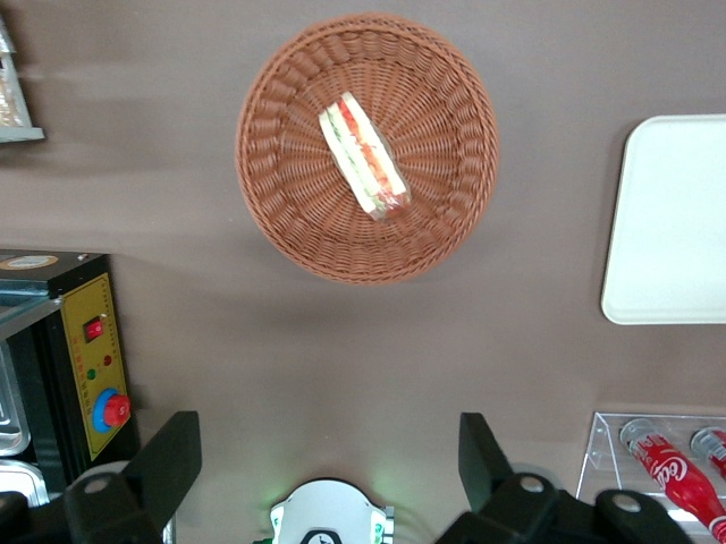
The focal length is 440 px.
- How far is point x=369, y=280 from me, looking through this camera?
Options: 1.06 meters | 0.53 meters
- 0.53 meters
- Is it the case that point x=648, y=492 lies farther from the camera than point x=541, y=151?
Options: No | Yes
- Yes
- depth of point x=157, y=24
Options: 0.50 meters | 0.30 meters
- 0.50 meters
- If you measured from the camera, would point x=479, y=238 or point x=606, y=496 be closer?
Options: point x=479, y=238 | point x=606, y=496
- point x=606, y=496
